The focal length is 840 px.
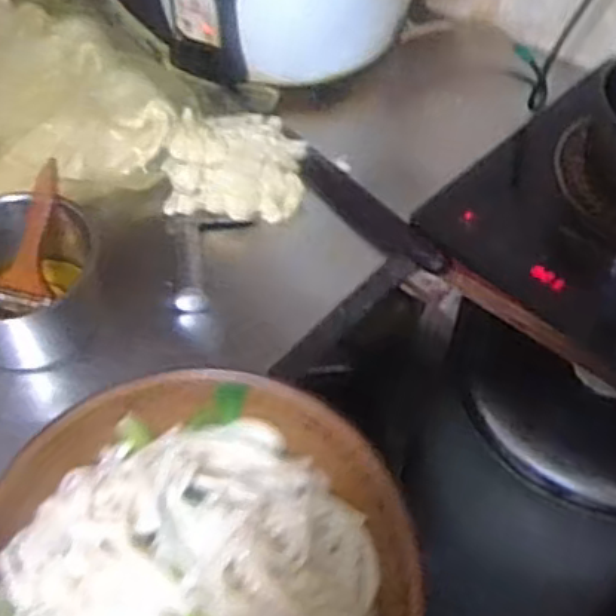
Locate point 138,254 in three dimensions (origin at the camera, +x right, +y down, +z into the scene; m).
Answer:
(-0.174, -0.055, 0.844)

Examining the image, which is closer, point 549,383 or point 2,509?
point 2,509

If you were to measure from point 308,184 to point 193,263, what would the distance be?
0.149m

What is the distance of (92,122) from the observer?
87.8cm

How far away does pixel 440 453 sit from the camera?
4.010 feet

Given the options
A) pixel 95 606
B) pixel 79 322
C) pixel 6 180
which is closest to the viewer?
pixel 95 606

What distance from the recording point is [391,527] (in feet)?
1.332

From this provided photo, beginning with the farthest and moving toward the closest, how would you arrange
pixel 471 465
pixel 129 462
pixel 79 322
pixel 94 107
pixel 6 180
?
pixel 471 465
pixel 94 107
pixel 6 180
pixel 79 322
pixel 129 462

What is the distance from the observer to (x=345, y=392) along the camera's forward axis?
1189 millimetres

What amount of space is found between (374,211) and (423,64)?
253mm

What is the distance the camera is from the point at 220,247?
2.706 ft

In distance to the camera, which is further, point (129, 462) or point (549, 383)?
point (549, 383)

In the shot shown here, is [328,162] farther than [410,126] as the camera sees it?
No

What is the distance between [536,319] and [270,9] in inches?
16.06

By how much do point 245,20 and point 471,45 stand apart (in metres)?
0.278

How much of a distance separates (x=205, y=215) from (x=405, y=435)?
1.784 feet

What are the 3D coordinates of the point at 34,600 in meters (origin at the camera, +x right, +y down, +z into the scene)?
(-0.130, 0.139, 0.392)

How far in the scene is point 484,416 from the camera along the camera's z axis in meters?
0.918

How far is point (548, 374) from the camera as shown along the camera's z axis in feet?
3.124

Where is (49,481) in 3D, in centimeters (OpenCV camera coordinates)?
(-13.3, 8.9, 42.2)

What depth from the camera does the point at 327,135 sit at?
92.7 cm

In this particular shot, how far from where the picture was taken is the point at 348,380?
3.876ft

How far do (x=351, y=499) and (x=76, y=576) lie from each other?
137mm
